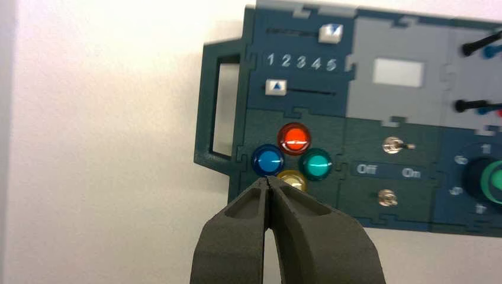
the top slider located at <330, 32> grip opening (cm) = 2.1
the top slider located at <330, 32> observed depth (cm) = 23.7
